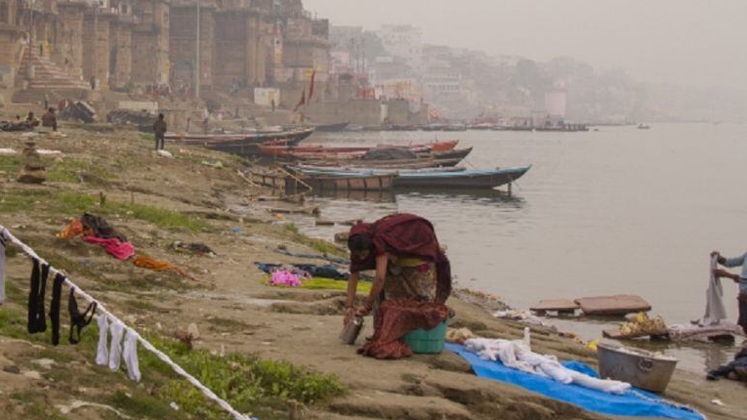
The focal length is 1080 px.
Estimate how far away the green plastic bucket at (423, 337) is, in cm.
952.3
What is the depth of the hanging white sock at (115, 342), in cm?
712.1
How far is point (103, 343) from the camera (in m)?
7.195
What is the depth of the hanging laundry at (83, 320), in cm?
752.0
